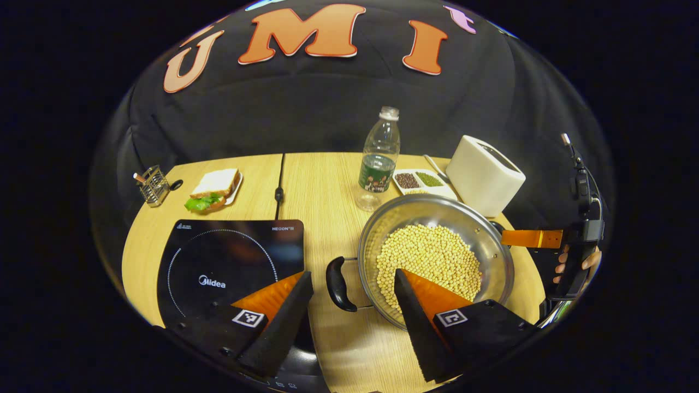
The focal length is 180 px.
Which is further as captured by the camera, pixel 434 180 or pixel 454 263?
pixel 434 180

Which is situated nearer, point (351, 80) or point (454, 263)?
point (454, 263)

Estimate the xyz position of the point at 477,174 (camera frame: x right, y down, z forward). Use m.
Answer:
(0.301, -0.061, 0.324)

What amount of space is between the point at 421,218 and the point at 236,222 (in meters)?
0.329

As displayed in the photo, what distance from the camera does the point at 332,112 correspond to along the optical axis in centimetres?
48.3

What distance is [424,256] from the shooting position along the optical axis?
0.261 meters

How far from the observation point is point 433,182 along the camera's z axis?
43.1 cm

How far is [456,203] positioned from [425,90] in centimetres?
39.5

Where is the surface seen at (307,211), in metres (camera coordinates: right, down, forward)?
(-0.087, 0.033, 0.358)

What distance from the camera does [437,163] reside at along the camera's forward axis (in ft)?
1.838

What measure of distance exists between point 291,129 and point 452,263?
60.5 cm

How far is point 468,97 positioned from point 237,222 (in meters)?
0.759

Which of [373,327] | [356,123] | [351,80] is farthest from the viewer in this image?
[356,123]

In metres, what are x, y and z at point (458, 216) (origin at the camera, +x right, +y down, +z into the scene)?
(0.207, 0.041, 0.280)

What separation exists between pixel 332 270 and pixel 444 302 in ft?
0.423

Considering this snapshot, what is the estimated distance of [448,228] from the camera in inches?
11.56

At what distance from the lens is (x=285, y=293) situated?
102 mm

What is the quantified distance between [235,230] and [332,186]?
0.845 feet

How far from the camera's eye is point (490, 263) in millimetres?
215

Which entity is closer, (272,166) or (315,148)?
(272,166)

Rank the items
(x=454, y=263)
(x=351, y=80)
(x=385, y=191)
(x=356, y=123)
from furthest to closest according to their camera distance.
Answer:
(x=356, y=123) → (x=351, y=80) → (x=385, y=191) → (x=454, y=263)

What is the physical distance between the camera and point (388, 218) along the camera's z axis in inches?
10.73

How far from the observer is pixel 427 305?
8.1 cm
